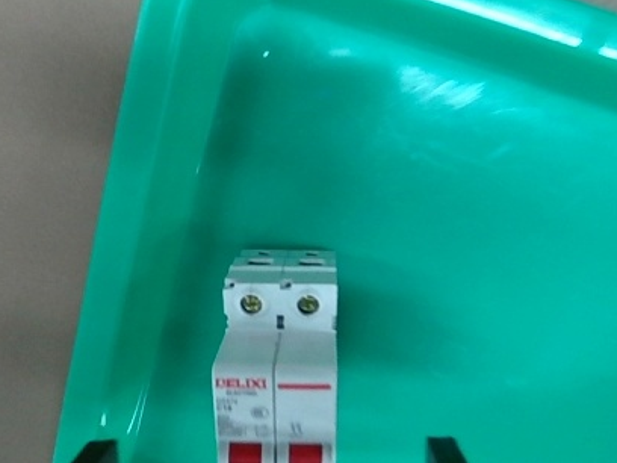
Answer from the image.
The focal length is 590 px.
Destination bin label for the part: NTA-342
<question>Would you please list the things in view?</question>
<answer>A circuit breaker, a green tray, a grey surface and dark gripper tips</answer>
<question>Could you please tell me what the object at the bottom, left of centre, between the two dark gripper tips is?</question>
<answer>A circuit breaker</answer>
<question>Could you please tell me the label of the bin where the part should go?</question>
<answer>The part should go in the bin labelled NTA-342.</answer>
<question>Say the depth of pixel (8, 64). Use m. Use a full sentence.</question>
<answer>As far as I can tell, pixel (8, 64) is 0.210 m from the camera.</answer>
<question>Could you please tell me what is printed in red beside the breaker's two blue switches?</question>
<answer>The switches are red, not blue; the red print reads DELIXI.</answer>
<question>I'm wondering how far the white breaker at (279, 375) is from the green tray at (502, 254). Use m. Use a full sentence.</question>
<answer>Between the green tray at (502, 254) and the white breaker at (279, 375), the distance is 0.101 m.</answer>
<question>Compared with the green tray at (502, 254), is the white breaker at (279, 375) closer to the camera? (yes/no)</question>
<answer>Yes</answer>
